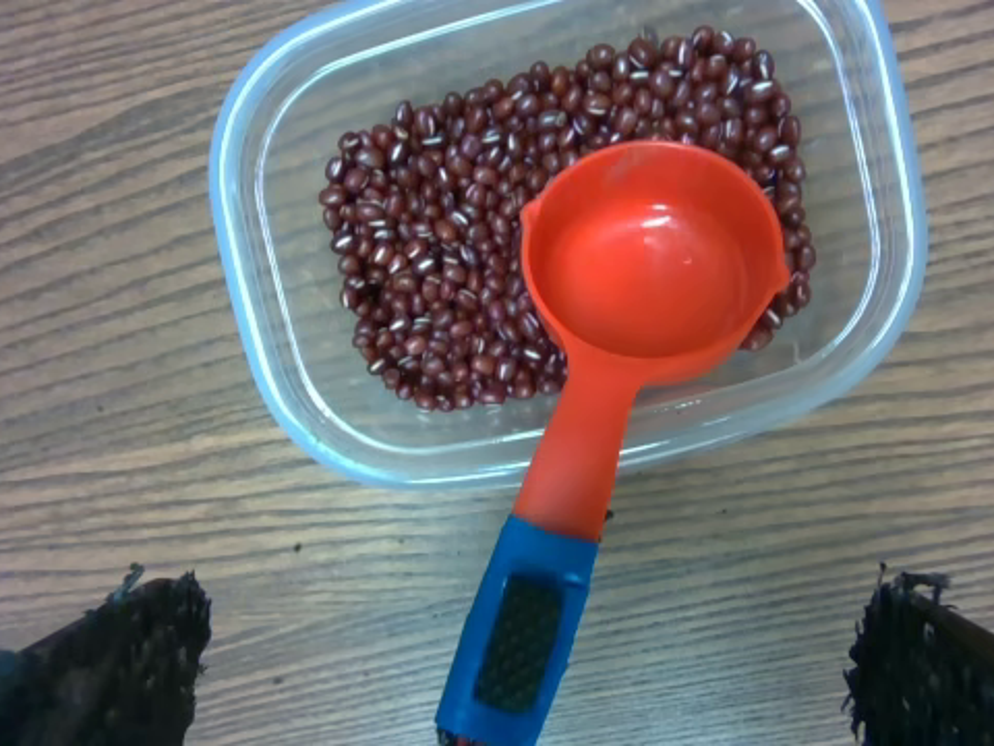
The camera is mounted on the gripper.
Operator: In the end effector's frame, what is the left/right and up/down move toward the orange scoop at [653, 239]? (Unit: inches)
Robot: right: 1.2 inches, up: 1.0 inches
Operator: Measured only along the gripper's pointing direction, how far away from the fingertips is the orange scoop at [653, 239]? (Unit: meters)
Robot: 0.113 meters
